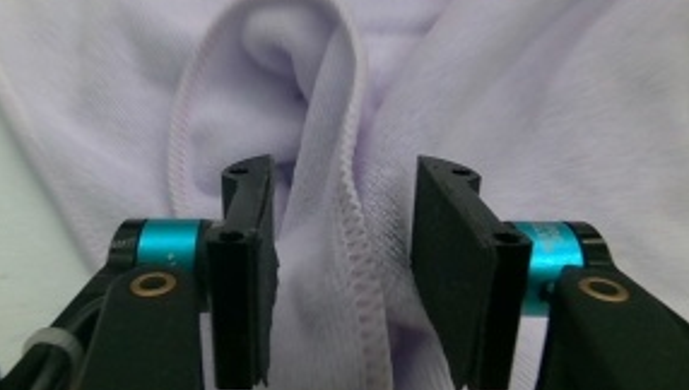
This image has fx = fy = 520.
Find how much deeper point (536, 263) is than point (51, 340) in this image. Measure in millimetres.
20 millimeters
Camera distance of point (140, 210)?
[1] 158 millimeters
[2] 259 millimeters
[3] 96 millimeters
[1]
Work out how far point (37, 160) is from the camera's viewpoint.
[1] 30 millimeters
[2] 92 millimeters
[3] 53 millimeters
[4] 160 millimeters
[4]
Please tell me the depth of point (417, 316) as seen from the camera.
[1] 46 millimeters
[2] 73 millimeters
[3] 116 millimeters
[3]
How far is point (326, 42) from me, looking through this camera?
[1] 165 millimeters
[2] 304 millimeters
[1]
I want to know how far point (140, 210) is from point (326, 42).
[1] 79 millimeters
[2] 48 millimeters
[1]
